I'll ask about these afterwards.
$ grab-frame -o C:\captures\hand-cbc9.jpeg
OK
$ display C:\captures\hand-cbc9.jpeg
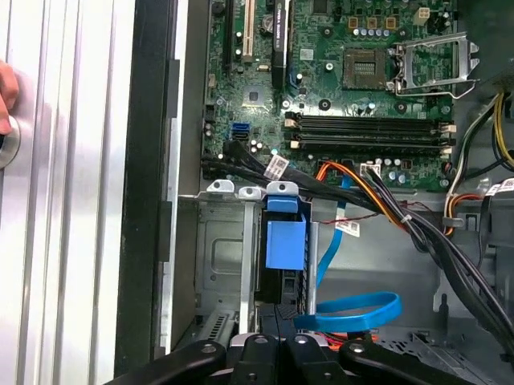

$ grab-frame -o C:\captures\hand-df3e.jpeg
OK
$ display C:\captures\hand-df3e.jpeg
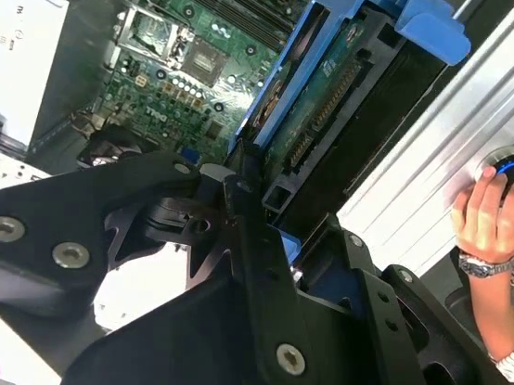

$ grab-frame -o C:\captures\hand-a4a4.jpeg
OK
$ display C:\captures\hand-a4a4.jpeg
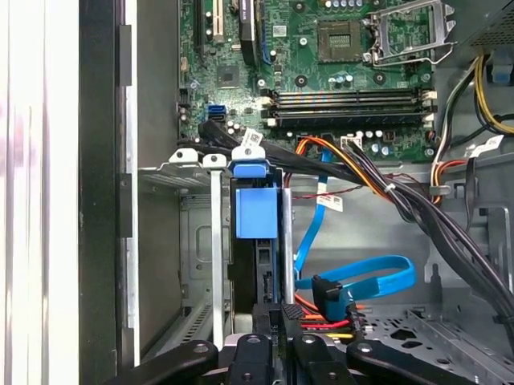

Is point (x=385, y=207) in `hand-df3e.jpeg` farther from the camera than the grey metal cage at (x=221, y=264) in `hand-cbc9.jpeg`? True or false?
true
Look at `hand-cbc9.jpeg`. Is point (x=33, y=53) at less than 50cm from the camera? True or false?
true
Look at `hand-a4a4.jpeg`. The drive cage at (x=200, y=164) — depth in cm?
approximately 16.7cm
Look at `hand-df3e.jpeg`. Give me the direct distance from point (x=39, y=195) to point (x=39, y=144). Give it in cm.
approximately 30.3cm
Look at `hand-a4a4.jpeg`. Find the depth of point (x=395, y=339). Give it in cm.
approximately 25.5cm
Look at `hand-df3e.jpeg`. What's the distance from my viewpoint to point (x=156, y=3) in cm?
approximately 37.8cm
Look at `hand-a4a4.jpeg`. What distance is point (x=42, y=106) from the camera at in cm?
approximately 34.1cm
